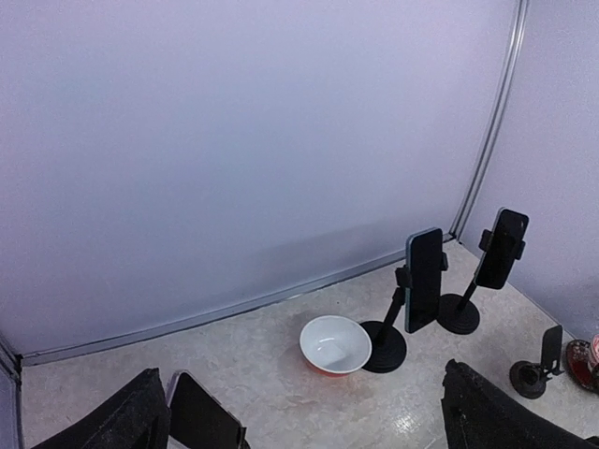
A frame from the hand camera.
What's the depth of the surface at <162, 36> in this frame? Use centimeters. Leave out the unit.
32.9
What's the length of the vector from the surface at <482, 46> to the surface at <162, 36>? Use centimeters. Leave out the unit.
68.1
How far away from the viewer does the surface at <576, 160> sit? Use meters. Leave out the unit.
0.603
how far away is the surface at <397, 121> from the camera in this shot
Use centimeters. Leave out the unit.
60.1
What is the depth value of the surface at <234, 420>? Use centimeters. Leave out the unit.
35.0
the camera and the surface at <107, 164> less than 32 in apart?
Yes
